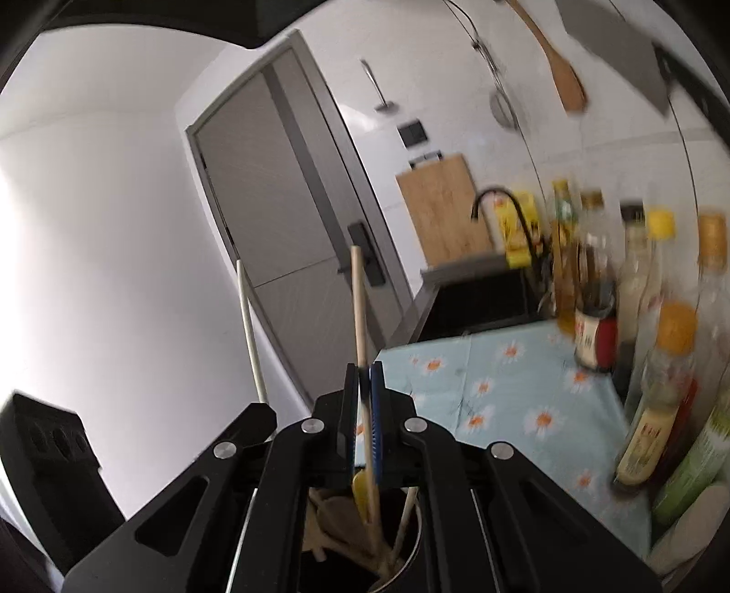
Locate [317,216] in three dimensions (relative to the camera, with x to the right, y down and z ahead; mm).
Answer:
(-192, -375, 1173)

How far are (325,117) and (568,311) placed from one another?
108.0 centimetres

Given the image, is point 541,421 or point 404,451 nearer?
point 404,451

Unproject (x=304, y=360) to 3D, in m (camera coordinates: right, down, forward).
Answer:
(-0.334, 0.335, 1.587)

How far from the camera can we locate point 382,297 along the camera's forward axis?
121.0 centimetres

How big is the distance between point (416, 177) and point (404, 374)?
0.70 meters

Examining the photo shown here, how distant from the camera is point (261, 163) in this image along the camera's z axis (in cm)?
116.5

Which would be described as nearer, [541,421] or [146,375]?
[541,421]

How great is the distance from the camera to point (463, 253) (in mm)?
955

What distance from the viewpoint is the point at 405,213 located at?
1.00 metres

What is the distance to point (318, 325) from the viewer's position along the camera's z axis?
4.684 ft

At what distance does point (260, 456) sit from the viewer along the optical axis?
7.2 cm

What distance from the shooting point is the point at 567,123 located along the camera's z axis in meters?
0.34

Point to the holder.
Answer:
(406, 548)

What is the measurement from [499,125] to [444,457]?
3.351 feet

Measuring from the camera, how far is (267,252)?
1366 mm

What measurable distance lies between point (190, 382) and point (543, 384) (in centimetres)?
144.1

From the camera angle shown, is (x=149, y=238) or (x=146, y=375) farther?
(x=149, y=238)
